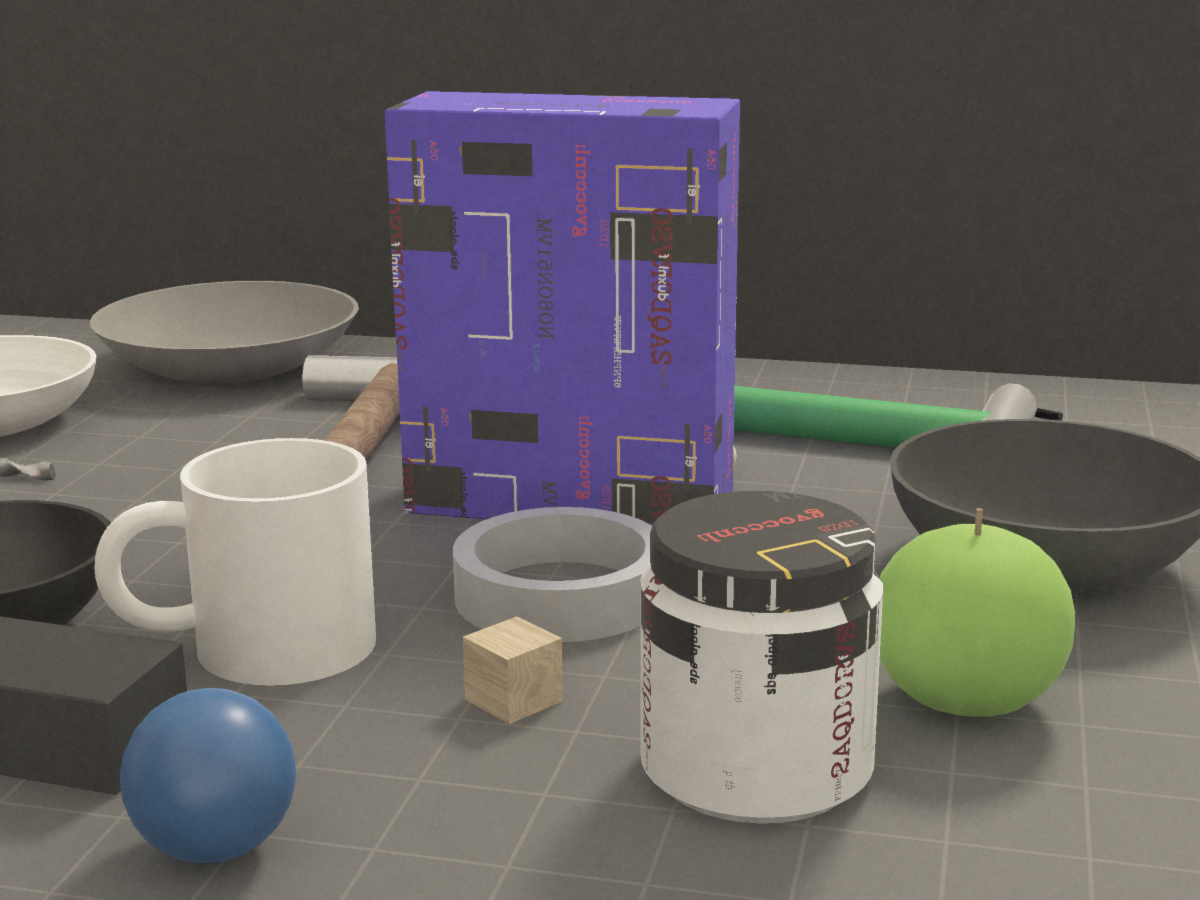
Which lies at a shorter distance from the camera: the mug at x=263, y=561 or the jar at x=760, y=655? jar
how far behind point x=819, y=560, depth-wise, is point x=664, y=415? (in centimetres) 25.1
Check which of the bowl at x=1058, y=492 and point x=315, y=432 is farther from the camera. point x=315, y=432
How far does point x=119, y=79 lie from the point of view of this shot? (in centimetres) 143.3
Which of point x=467, y=672 and point x=872, y=511 is at the front, depth-wise? point x=467, y=672
How far is point x=1026, y=447 from me, looking through this camera? (in centimetres) 85.1
